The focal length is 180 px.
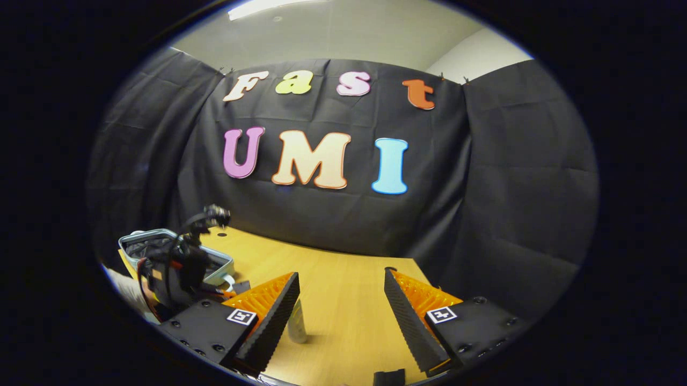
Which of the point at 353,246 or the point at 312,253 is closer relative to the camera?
the point at 312,253

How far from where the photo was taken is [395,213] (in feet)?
2.603

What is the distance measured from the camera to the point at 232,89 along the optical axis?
30.09 inches

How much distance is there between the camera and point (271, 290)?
0.107 m

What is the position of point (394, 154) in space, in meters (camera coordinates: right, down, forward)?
(0.251, -0.236, 0.785)

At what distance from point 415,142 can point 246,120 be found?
0.948 meters

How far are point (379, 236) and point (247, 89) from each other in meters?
1.300

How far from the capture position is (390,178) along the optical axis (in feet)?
2.587

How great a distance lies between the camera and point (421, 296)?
95mm

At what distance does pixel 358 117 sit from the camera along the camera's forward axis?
0.779 metres

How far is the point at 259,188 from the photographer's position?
79.6 cm

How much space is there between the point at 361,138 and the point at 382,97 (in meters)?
0.321

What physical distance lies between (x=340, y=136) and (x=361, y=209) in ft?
1.354

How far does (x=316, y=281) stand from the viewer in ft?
1.665

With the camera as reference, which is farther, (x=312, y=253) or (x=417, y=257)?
(x=417, y=257)

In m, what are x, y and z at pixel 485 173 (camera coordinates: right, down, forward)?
(0.733, -0.140, 0.644)

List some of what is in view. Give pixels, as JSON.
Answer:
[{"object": "small pale bottle", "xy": [297, 324]}]
